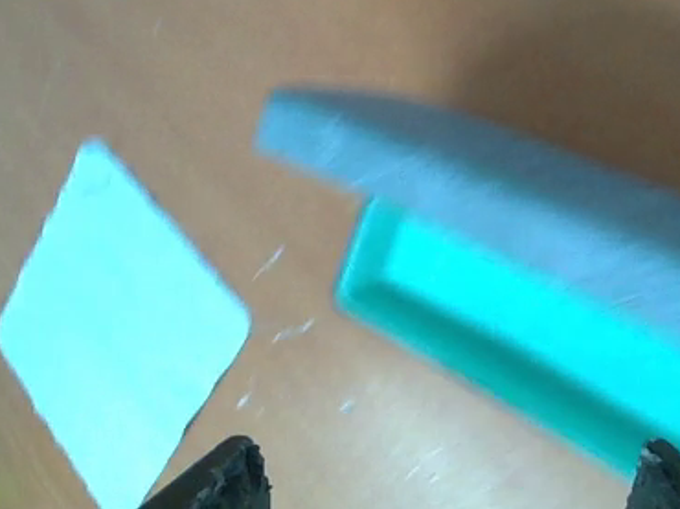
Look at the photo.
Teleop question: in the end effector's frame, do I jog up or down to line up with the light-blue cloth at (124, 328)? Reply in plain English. Move the gripper down.
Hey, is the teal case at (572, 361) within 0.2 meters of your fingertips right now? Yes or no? Yes
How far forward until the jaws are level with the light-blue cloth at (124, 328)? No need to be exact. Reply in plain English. Close to 0.20 meters.
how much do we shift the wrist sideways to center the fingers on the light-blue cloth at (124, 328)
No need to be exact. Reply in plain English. About 0.15 meters to the left.
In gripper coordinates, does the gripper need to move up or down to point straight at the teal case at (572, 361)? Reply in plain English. It's down.
